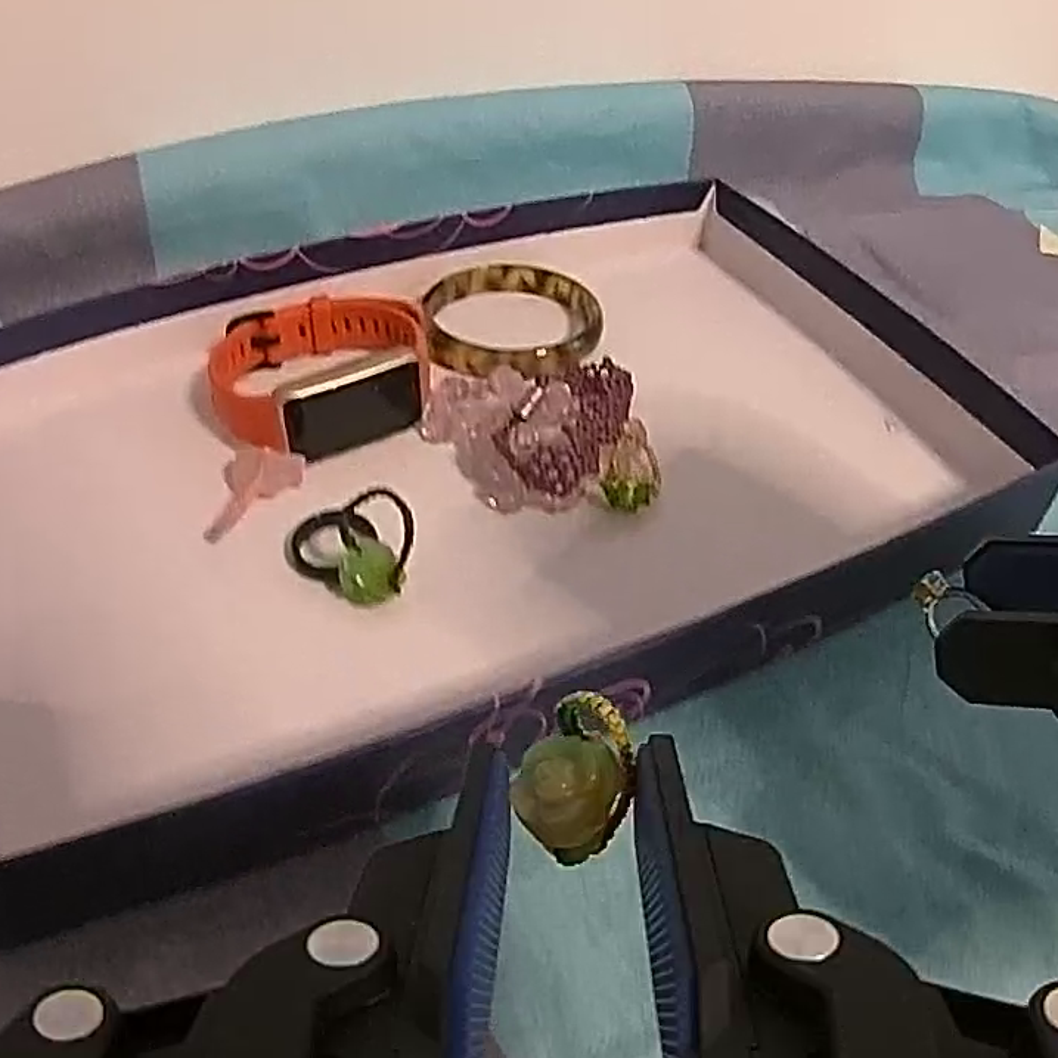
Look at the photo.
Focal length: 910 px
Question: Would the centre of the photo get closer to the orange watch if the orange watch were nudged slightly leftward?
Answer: No

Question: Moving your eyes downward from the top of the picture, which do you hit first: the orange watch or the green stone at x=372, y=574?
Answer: The orange watch

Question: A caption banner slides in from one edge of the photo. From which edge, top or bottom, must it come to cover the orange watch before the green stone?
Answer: Top

